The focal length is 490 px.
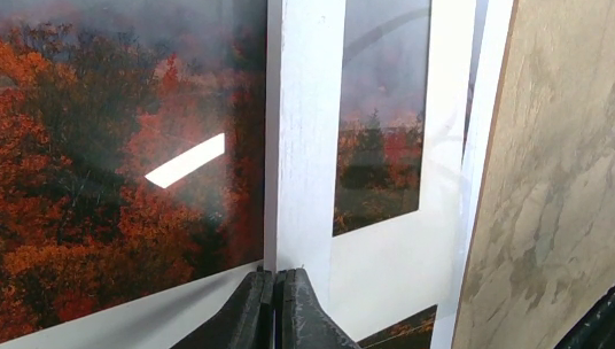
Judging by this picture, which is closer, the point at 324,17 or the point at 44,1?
the point at 44,1

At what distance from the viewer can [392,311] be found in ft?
0.69

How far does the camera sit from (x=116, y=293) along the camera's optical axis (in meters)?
0.14

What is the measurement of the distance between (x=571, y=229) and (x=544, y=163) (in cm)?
6.3

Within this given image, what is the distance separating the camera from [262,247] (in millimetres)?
162

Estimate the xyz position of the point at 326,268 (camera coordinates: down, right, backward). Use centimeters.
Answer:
(3.4, 0.7, -17.5)

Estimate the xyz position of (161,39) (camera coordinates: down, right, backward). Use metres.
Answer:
(-0.035, -0.038, -0.128)

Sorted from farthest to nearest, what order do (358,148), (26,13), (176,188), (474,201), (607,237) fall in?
(607,237)
(474,201)
(358,148)
(176,188)
(26,13)

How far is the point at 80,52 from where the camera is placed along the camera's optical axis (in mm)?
118

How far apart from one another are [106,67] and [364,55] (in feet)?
0.27

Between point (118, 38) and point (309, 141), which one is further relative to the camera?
point (309, 141)

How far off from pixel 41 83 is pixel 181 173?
42 millimetres

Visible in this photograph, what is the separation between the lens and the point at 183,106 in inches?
5.32

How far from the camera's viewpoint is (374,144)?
17.9 cm

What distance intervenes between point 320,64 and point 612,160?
242 millimetres

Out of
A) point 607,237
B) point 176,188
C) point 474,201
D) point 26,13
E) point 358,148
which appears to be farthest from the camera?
point 607,237

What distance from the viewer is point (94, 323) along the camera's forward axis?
0.13 metres

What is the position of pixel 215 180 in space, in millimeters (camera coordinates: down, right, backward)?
(2, -27, -146)

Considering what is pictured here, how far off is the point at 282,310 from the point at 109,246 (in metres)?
0.05

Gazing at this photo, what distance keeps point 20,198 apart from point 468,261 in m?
0.20

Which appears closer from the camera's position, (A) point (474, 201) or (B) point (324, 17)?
(B) point (324, 17)

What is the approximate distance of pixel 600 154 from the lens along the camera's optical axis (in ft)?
0.97

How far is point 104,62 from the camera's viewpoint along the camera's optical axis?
0.12 m
